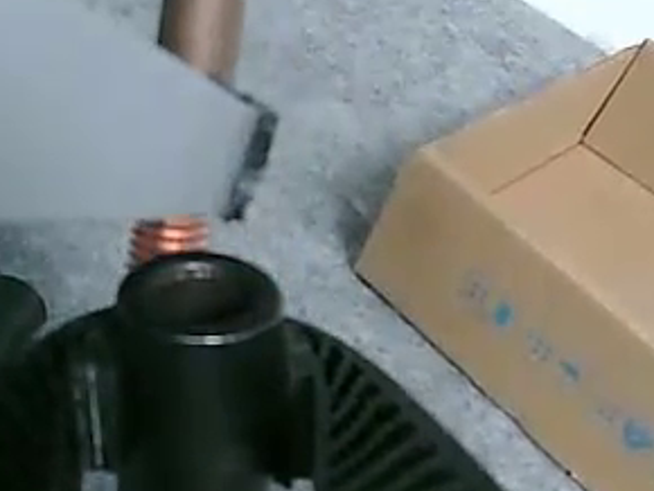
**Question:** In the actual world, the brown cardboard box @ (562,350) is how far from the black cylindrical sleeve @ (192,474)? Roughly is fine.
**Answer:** Roughly 18 cm.

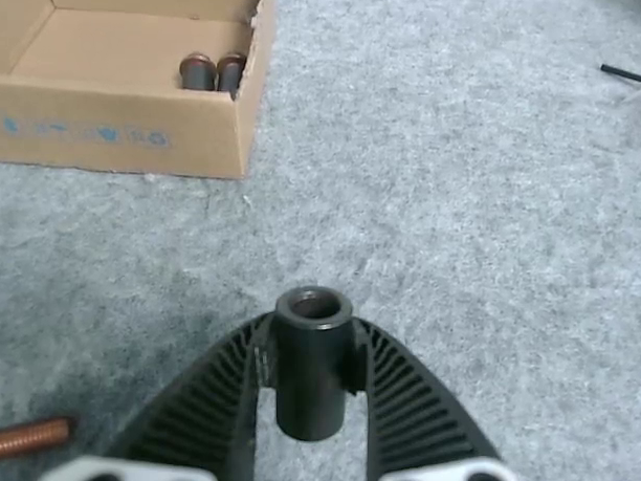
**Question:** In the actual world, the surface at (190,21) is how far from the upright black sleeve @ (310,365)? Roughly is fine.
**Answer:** Roughly 29 cm.

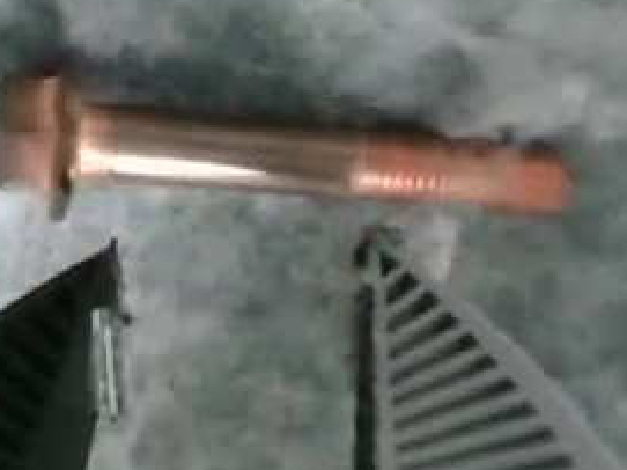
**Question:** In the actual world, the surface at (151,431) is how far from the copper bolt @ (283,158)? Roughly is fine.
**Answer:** Roughly 5 cm.

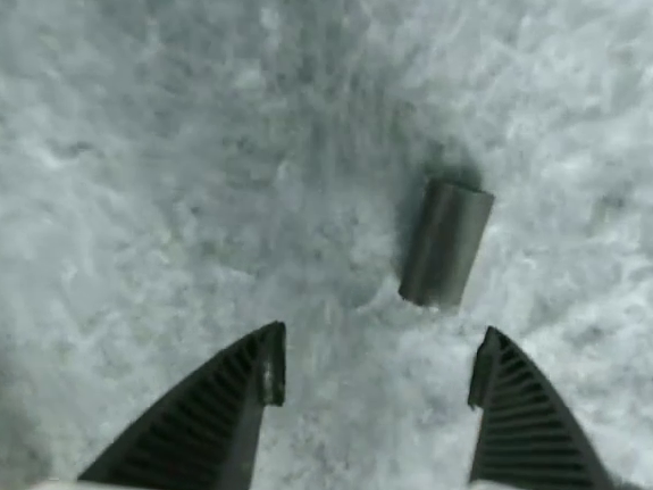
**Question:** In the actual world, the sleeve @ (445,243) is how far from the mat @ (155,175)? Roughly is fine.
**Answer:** Roughly 9 cm.

